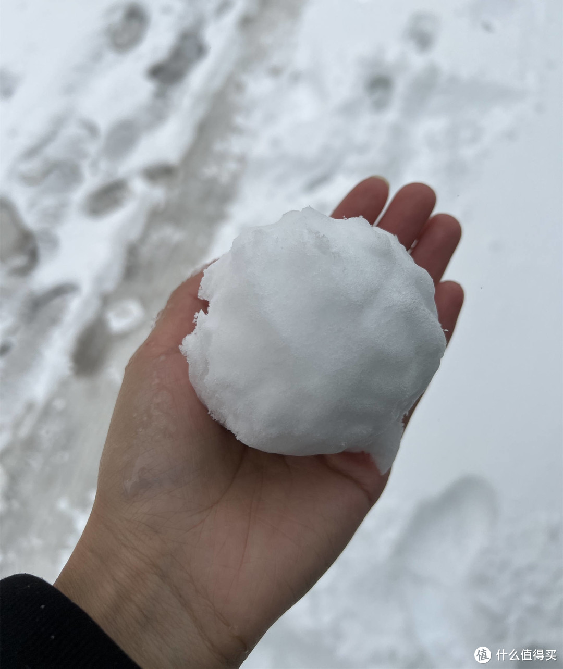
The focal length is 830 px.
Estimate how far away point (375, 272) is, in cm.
28.7
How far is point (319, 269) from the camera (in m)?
0.283
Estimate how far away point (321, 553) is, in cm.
30.8
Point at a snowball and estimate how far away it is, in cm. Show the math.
Pixel: (315, 338)
Edges: (186, 356), (437, 320)
Apparent size = √((437 − 186)² + (356 − 320)²) = 254 px
Actual size ≈ 8.8 cm
Depth = focal length × actual size ÷ apparent size = 830 × 8.8 ÷ 254 = 28.8 cm
